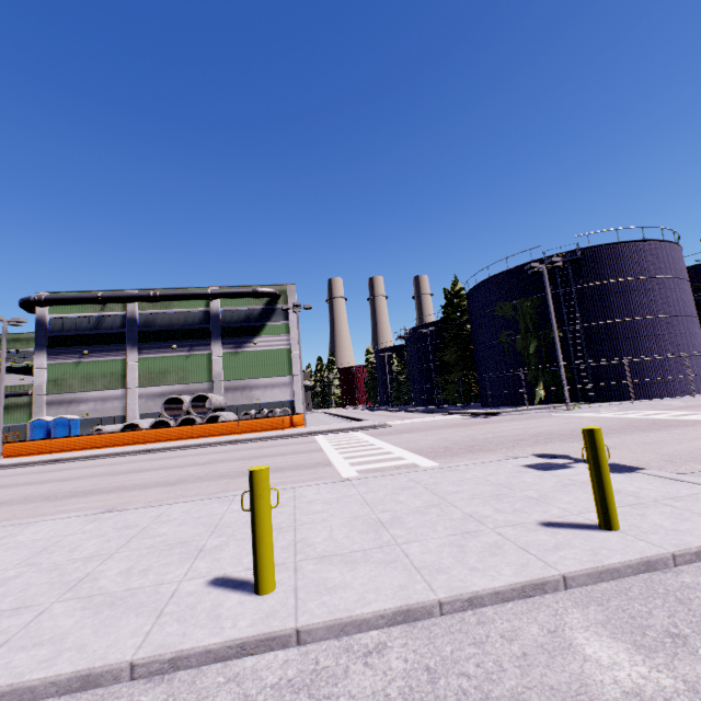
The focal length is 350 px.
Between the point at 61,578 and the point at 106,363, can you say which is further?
the point at 106,363

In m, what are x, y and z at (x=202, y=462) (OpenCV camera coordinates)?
(-6.40, 4.84, 15.12)

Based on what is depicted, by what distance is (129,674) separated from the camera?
2664 millimetres

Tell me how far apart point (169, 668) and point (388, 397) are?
7133 centimetres

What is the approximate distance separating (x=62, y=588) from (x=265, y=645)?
2.82 metres

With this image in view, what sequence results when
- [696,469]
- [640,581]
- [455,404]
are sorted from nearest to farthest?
[640,581] → [696,469] → [455,404]

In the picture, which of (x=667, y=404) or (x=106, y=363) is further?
(x=106, y=363)

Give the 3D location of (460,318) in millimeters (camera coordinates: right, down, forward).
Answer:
(14221, -4174, 45281)

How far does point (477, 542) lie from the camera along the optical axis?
4.16m

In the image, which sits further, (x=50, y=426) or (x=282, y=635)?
(x=50, y=426)

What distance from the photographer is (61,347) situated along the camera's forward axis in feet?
111

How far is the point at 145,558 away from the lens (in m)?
4.62

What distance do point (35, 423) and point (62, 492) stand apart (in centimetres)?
2717

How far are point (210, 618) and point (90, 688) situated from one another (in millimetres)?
873

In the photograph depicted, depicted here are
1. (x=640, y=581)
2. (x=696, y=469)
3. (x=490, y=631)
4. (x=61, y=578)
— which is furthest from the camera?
(x=696, y=469)

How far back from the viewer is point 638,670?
233 cm

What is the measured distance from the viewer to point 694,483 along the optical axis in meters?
5.54

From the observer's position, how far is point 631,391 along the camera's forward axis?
23562 mm

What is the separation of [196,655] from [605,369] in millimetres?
31516

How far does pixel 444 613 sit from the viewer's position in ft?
10.2

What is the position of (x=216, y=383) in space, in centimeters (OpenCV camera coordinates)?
(-1360, 339, 3553)

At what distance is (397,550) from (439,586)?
2.99 feet

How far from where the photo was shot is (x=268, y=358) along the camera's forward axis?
1454 inches
